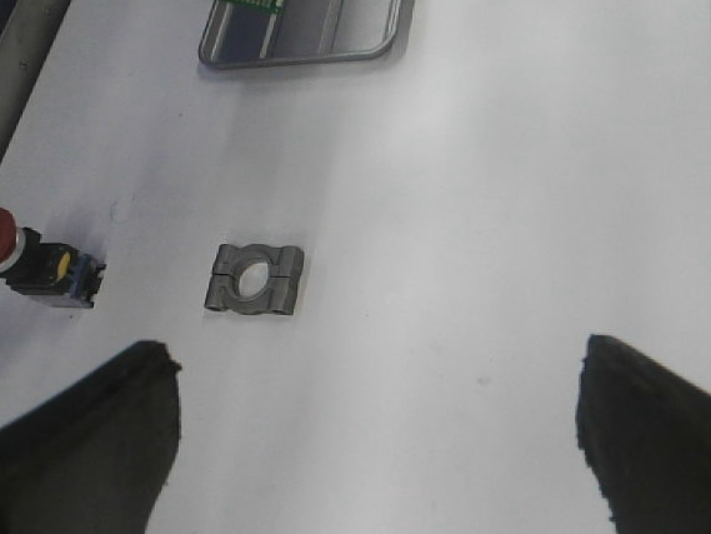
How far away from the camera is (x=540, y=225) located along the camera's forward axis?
311 mm

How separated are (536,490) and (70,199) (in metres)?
0.349

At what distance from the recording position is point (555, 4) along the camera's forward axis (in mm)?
360

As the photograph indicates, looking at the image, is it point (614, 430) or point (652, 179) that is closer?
point (614, 430)

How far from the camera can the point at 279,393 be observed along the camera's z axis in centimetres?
32.5

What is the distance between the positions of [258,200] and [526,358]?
0.186 meters

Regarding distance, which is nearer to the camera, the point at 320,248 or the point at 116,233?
the point at 320,248

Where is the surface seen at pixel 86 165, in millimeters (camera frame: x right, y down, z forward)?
(-190, -72, 438)

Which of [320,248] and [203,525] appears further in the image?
[320,248]

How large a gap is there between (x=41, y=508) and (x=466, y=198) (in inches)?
11.17

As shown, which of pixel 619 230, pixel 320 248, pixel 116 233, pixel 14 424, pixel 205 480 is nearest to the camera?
pixel 14 424

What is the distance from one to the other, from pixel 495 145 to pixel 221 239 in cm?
17.1

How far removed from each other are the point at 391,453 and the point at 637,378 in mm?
218

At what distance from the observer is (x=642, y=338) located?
27.6cm

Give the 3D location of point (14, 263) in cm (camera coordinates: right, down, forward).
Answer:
(-18.4, -0.2, 33.9)

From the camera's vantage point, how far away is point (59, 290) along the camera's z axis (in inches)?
14.26

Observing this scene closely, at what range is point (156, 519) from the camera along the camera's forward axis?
0.322m

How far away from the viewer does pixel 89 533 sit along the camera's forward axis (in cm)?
8.2

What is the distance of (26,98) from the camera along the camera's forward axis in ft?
1.631

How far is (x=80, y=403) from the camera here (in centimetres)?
8.4

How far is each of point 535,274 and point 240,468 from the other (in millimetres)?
177

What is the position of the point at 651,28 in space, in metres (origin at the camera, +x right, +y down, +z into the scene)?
(0.164, -0.132, 0.333)

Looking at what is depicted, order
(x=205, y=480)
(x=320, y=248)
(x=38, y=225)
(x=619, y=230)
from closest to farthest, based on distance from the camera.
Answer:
(x=619, y=230), (x=205, y=480), (x=320, y=248), (x=38, y=225)
